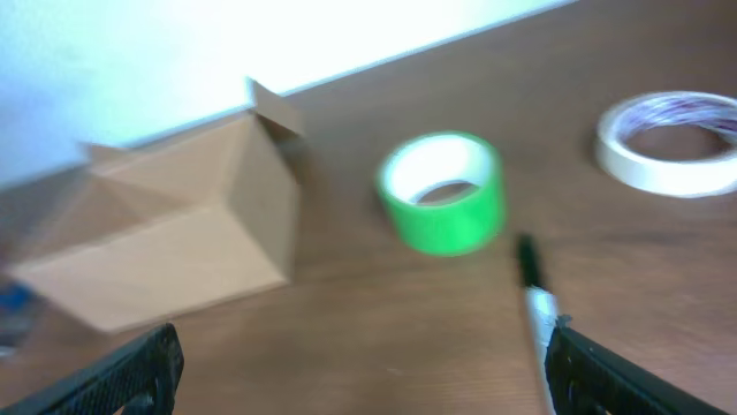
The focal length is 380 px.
Q: In which direction, rightward or leftward from the camera, would a sideways sweep of the white tape roll located at (694,178) bring it into contact with the green tape roll located at (446,228)?
A: leftward
Q: If I put my fingers on the right side of the white tape roll located at (694,178), from the camera's view, are they between the white tape roll located at (694,178) and the green tape roll located at (446,228)?
A: no
